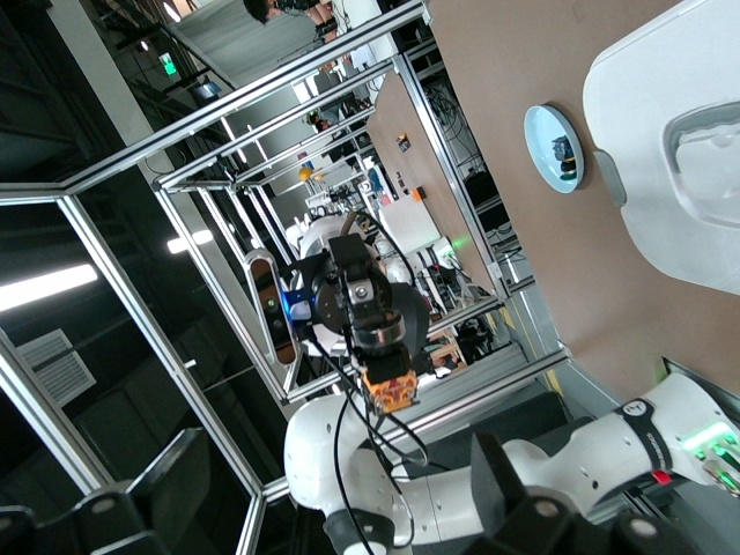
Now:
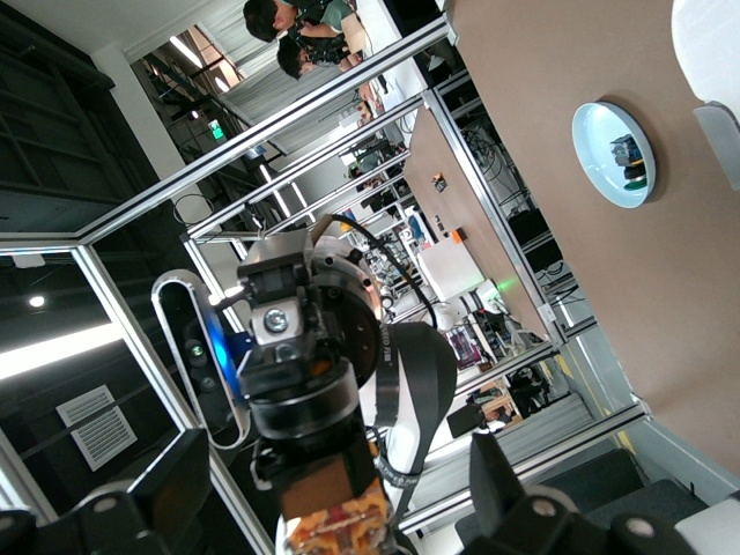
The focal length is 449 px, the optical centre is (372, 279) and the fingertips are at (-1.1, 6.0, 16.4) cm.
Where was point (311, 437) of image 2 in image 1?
[384, 348]
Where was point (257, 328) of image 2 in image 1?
[352, 295]
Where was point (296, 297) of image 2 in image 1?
[369, 279]
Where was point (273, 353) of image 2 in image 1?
[363, 308]
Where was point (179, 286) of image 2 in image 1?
[263, 260]
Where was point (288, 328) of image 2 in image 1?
[367, 295]
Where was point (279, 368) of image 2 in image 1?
[370, 316]
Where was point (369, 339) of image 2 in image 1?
[386, 297]
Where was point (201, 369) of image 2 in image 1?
[273, 315]
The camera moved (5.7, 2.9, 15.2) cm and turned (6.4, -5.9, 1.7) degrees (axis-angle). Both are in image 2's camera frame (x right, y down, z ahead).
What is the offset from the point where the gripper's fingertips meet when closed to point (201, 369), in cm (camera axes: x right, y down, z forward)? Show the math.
In image 1: (273, 315)
Lens distortion: small
Corrected for the turn = (273, 315) rotated by (-6.4, 5.9, -1.7) degrees = (321, 367)
Shift in x = 321 - 201 = 120 px
Pixels from centre = 321 - 372 = -51 px
Depth = (focal length · move right - pixels from centre · move ahead) / shift = (449 · 5.7 - (-51) · 15.2) / 120 = (2559.3 - (-775.2)) / 120 = 3334.5 / 120 = 27.8 cm
Right of the camera = (x - centre x) · depth / focal length = (201 - 372) · 27.8 / 449 = -10.6 cm
Down from the camera = (y - centre y) · depth / focal length = (369 - 279) · 27.8 / 449 = 5.6 cm
From the fingertips = (right, down, depth) - fingertips = (-10.6, 5.6, 27.8) - (-1.1, 6.0, 16.4) = (-9.5, -0.4, 11.4) cm
Between the fingers? no
